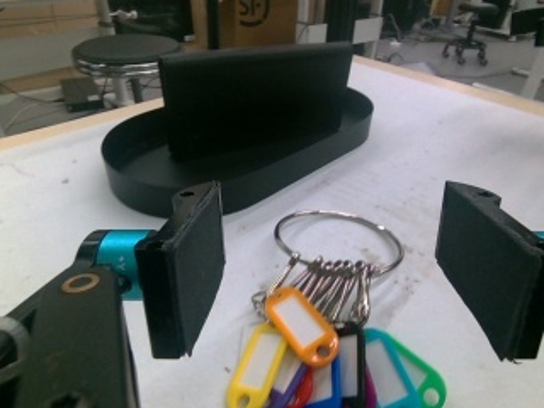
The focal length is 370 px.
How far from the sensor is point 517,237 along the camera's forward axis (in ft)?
0.236

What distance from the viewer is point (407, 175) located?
0.341m

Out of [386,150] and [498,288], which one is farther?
[386,150]

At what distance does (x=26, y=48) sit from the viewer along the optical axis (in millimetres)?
1557

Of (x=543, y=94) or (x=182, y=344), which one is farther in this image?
(x=543, y=94)

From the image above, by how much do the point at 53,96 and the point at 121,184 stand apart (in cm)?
225.3

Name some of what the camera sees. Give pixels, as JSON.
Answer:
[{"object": "key ring", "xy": [340, 247]}]

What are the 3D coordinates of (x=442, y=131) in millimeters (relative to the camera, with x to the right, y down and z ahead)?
(204, -86, 425)

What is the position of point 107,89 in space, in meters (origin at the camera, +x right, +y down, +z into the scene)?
(-0.889, -0.627, 2.063)

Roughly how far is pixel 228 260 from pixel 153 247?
17.6 centimetres

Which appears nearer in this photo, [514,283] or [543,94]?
[514,283]

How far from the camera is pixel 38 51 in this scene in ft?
5.220

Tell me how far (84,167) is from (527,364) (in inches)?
14.21

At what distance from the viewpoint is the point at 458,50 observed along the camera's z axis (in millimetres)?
3222

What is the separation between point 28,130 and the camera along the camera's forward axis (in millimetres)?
1802

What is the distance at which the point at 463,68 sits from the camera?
2.937m

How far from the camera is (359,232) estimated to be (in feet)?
0.897

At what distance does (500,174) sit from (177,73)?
12.37 inches
